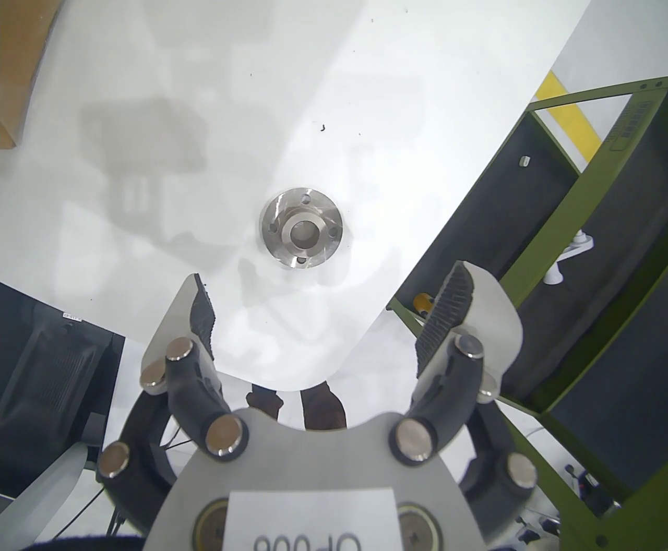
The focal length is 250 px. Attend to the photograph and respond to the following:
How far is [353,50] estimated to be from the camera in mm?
149

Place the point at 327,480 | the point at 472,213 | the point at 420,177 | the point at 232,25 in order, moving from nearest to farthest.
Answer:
the point at 327,480, the point at 232,25, the point at 420,177, the point at 472,213

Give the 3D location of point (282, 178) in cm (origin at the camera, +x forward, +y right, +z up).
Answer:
(16.8, -3.1, 5.7)

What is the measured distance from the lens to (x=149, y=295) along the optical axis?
0.592 feet

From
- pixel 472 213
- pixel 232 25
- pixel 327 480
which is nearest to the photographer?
pixel 327 480

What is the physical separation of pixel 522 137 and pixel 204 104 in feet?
2.861

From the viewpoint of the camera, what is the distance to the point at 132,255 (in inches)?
6.66

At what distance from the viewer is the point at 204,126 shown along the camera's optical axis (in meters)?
0.151

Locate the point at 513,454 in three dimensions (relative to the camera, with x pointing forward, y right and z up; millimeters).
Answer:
(62, 50, -52)

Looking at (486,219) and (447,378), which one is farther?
(486,219)

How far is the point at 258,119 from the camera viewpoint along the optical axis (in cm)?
15.4

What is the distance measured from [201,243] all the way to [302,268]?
0.074 metres

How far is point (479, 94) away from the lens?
0.556 ft

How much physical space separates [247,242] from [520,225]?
2.935ft

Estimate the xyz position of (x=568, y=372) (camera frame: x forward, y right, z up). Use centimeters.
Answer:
(55.4, 58.1, -26.4)

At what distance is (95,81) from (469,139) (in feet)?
0.806

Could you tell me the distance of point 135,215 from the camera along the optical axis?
0.161 m

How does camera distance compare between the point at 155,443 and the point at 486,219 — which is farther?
the point at 486,219

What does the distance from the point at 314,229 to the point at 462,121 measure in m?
0.132

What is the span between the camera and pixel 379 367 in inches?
40.34

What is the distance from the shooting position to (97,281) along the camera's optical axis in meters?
0.171

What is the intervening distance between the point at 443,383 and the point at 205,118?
0.182 m

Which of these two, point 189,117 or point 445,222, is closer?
point 189,117
